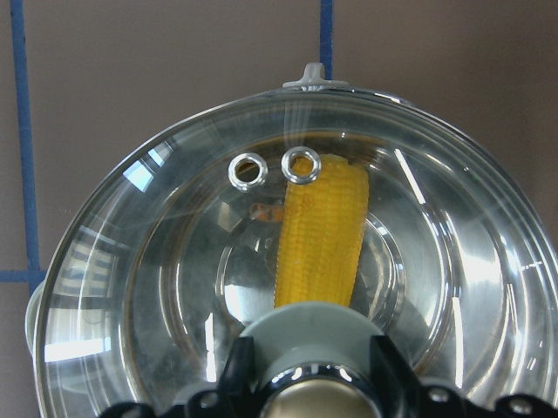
Operator: Along the optical axis, what's the offset from the spot at pixel (193, 360) to the spot at pixel (36, 196)? No need to be exact.
Robot: Around 8 centimetres, I think.
Operator: Which would the camera see as farther away: the spot at pixel (443, 208) or the spot at pixel (490, 121)?
Robot: The spot at pixel (490, 121) sits farther back.
Operator: Looking at this photo, what's the depth of the spot at pixel (498, 273)? No need to be exact.
Robot: I'd estimate 22 centimetres.
Operator: How far does the camera sit from the spot at pixel (67, 85)? No need to be exact.
Robot: I'd estimate 31 centimetres.
Operator: I'd like the distance from the camera to the spot at pixel (388, 219). No need to be exact.
Robot: 27 centimetres from the camera.
